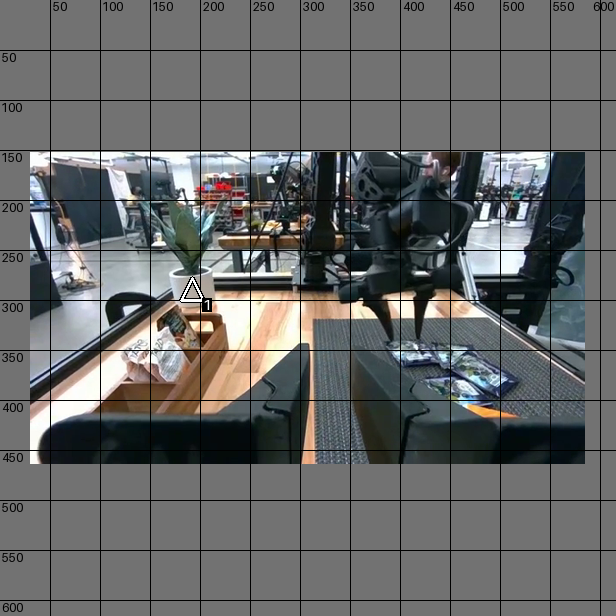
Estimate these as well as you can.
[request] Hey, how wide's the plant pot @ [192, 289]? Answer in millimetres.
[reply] Somewhere near 95 millimetres.
